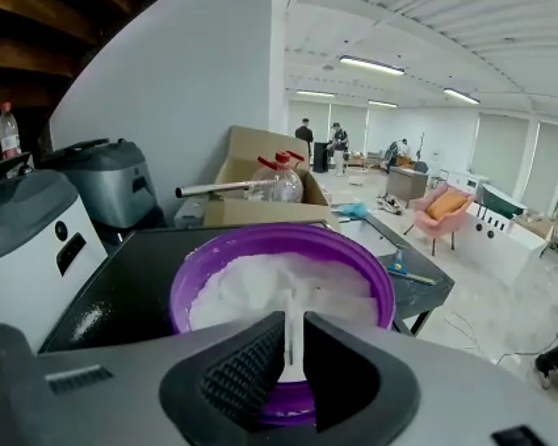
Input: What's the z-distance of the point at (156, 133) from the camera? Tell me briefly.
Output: Depth: 46.4 inches.
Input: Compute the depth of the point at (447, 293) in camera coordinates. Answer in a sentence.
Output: The depth is 27.7 inches.
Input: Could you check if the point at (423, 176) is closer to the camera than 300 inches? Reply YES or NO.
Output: YES
